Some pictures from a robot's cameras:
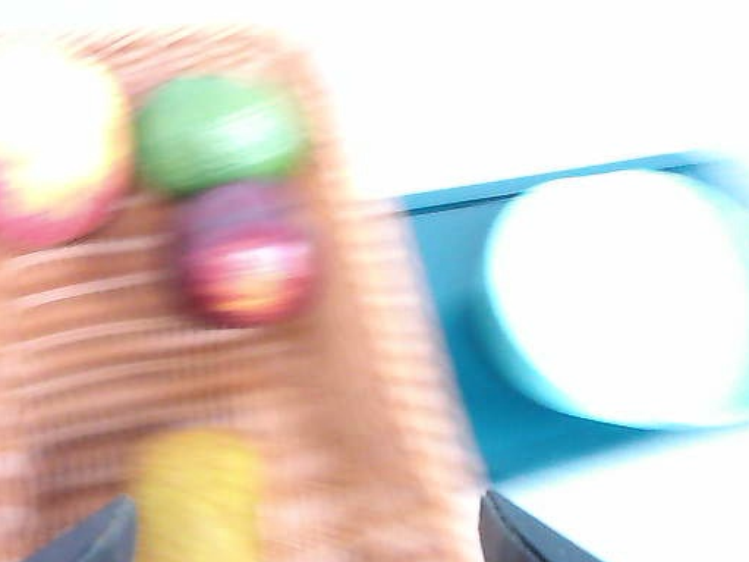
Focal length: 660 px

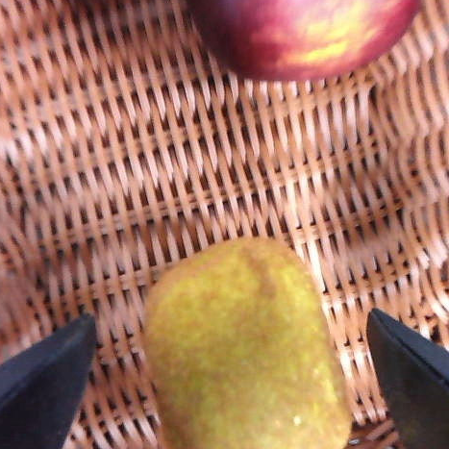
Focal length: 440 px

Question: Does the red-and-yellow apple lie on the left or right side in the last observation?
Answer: Right

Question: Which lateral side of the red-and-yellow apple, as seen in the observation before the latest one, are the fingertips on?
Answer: Right

